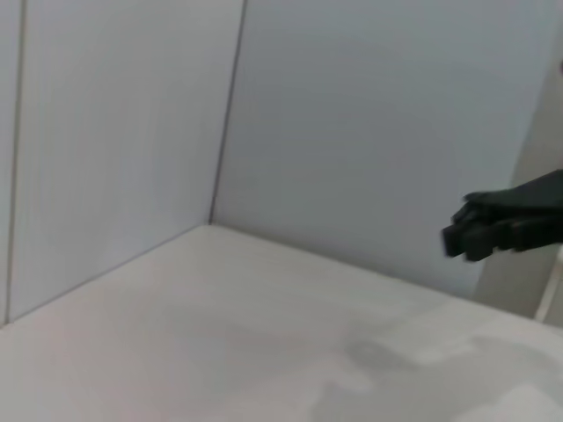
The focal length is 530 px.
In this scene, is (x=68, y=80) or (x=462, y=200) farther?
(x=462, y=200)

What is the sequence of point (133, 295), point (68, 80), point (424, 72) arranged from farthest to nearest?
point (424, 72) > point (133, 295) > point (68, 80)

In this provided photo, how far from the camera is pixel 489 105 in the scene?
0.665 metres

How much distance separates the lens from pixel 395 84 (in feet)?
2.238

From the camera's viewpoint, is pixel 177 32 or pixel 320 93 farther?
pixel 320 93

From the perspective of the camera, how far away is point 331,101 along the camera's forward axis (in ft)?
2.308

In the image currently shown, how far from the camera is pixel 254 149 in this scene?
2.425ft

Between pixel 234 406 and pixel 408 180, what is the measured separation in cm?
41.6

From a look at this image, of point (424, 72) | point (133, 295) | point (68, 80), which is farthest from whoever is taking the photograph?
point (424, 72)

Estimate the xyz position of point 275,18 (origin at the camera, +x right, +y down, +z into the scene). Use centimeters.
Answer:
(0.0, -25.0, 69.2)

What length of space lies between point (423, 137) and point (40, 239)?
468 millimetres

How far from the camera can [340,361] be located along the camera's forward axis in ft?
1.579

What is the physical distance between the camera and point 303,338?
0.507 meters

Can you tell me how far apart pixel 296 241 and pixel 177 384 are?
1.233ft

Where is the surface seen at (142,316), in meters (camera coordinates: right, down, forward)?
(-0.122, 0.095, 0.494)

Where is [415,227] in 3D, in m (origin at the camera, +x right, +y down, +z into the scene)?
(0.187, 0.019, 0.718)

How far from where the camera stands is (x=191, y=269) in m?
0.612

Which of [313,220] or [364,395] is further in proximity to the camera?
[313,220]

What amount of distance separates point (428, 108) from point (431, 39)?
8.3 cm

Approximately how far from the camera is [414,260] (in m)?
0.728

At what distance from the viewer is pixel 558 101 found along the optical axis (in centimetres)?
144.7

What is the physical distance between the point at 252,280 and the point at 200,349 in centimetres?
16.2

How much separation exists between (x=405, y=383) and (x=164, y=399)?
208mm
